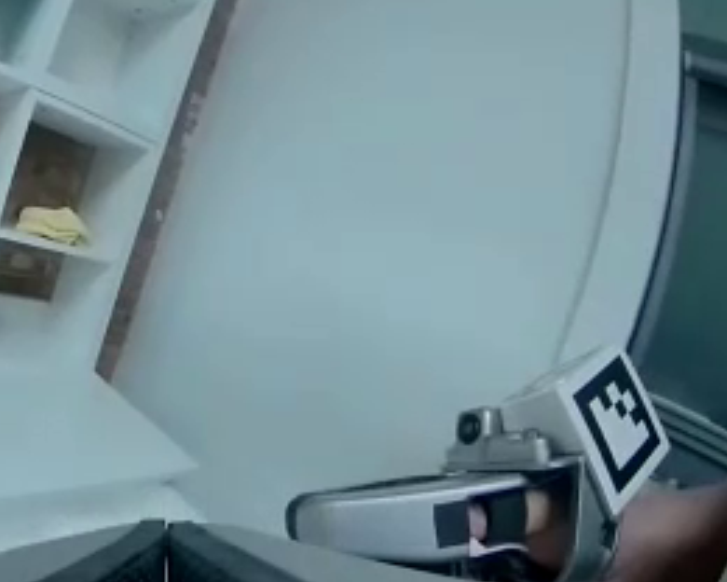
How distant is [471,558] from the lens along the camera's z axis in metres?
0.17

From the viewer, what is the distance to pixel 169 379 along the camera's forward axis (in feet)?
3.57

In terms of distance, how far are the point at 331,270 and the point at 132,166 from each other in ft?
1.59

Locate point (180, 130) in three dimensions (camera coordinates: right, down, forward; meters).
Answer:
(-0.513, -0.502, 1.158)

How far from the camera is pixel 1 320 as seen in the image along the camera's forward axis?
0.69m

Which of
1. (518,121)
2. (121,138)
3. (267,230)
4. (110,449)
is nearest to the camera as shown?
(110,449)

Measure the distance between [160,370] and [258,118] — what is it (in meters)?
0.77

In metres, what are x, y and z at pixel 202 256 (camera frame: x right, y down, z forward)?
(-0.430, -0.102, 1.111)

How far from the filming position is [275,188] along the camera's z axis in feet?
3.45

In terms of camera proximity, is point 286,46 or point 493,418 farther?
point 286,46

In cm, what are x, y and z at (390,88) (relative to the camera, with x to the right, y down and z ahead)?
(8.3, -45.5, 97.5)

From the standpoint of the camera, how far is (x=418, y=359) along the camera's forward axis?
2.833ft

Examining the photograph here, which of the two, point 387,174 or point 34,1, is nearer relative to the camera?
point 34,1

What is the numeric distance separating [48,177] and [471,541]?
1085 millimetres

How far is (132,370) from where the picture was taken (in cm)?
114.7

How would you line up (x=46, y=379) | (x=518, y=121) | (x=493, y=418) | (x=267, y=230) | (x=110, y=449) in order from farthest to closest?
(x=267, y=230)
(x=518, y=121)
(x=46, y=379)
(x=110, y=449)
(x=493, y=418)

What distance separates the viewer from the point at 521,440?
0.21 metres

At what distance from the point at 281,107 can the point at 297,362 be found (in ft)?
2.17

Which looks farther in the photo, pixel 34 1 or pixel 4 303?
pixel 4 303

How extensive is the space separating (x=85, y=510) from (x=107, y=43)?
1.01m

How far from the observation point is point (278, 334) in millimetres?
987

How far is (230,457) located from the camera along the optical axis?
0.97 metres

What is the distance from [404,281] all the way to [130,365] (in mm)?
863
